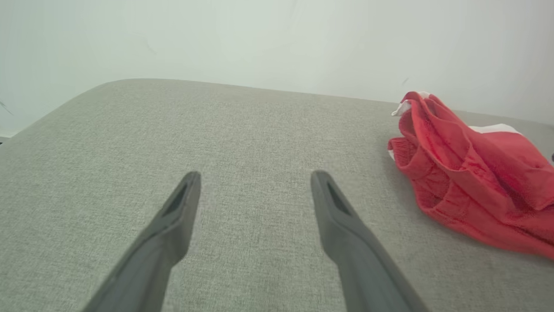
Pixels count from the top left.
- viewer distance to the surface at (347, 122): 0.378 meters
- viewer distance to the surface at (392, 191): 0.265 meters
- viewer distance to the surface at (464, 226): 0.219 meters
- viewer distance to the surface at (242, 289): 0.177 meters
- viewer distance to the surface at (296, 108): 0.405 meters
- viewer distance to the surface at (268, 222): 0.220 meters
